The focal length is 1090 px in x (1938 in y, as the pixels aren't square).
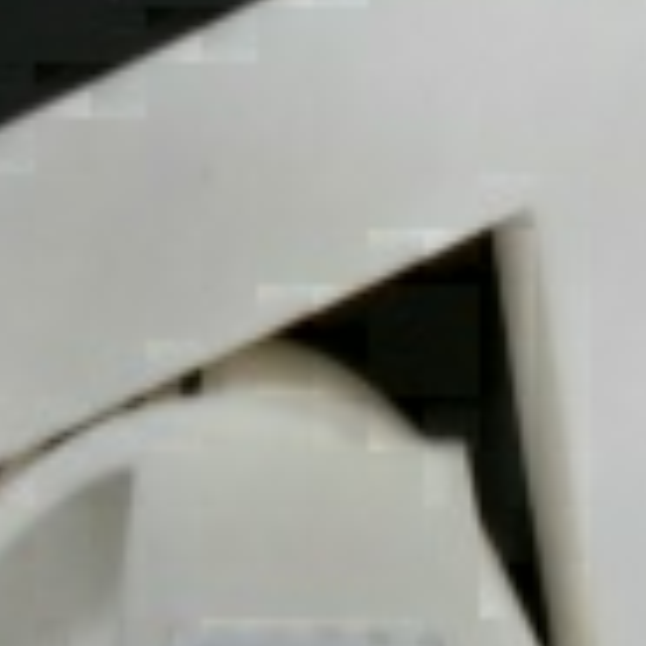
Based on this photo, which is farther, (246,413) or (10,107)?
(10,107)

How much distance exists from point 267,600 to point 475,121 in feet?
0.124

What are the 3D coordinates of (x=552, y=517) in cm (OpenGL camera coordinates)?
(2.8, -1.4, -13.7)

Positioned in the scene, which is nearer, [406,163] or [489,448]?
[406,163]

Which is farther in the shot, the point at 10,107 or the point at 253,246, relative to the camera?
the point at 10,107

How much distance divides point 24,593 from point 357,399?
4.5 cm

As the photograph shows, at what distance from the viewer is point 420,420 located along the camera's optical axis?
154 millimetres

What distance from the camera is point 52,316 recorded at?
0.122m

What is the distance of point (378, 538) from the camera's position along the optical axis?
0.391ft

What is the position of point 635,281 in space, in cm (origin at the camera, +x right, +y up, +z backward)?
(3.5, 0.3, -12.4)

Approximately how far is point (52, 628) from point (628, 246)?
7.7 cm

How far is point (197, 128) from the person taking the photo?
4.76 inches

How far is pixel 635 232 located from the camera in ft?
0.405

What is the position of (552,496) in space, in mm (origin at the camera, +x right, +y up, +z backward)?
(28, -12, -135)

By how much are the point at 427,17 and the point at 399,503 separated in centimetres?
3.0

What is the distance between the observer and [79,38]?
149 millimetres

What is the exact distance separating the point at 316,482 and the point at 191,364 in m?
0.016

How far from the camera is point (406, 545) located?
11.9 cm

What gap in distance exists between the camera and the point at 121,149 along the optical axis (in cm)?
12.1

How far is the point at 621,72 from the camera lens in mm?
122
